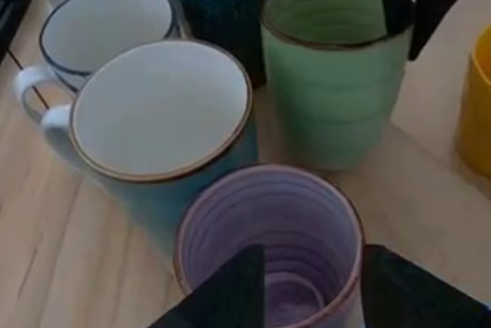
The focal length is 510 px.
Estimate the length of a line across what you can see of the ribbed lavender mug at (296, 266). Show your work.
True span ~ 8.7 cm
Edges: (200, 194), (351, 307)
Span in pixels = sqrt((351 - 200)**2 + (307 - 194)**2) = 189 px
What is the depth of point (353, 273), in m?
0.22
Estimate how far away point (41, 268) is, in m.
0.39
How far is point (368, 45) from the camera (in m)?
0.27
